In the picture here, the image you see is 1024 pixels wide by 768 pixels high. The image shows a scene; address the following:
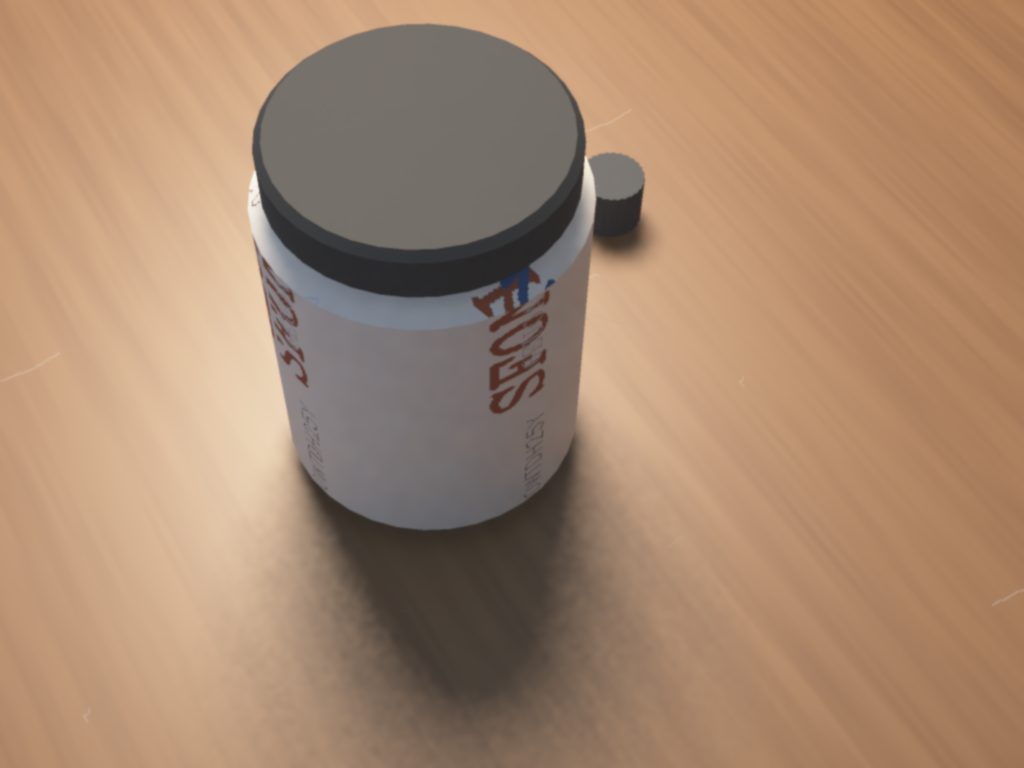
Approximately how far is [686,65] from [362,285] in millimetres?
223

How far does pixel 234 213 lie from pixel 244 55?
0.233 feet

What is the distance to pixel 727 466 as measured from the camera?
0.399 metres

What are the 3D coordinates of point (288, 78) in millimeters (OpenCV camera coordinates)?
(-50, -68, 327)

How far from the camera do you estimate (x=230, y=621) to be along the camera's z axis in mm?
370

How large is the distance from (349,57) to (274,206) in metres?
0.045

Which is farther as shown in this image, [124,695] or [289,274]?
[124,695]

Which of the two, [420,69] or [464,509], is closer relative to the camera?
[420,69]

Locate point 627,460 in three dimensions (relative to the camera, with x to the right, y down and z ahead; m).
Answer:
(0.031, 0.021, 0.400)

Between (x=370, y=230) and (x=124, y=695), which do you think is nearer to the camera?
(x=370, y=230)

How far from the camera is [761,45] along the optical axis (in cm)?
49.8

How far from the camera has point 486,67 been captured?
0.330m

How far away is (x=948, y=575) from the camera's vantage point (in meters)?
0.381

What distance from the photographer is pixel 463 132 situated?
0.318m

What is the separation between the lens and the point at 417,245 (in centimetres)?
29.9

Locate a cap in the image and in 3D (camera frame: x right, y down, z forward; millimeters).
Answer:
[616,193], at (31, -56, 435)

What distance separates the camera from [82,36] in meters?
0.496

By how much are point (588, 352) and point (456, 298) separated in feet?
0.380
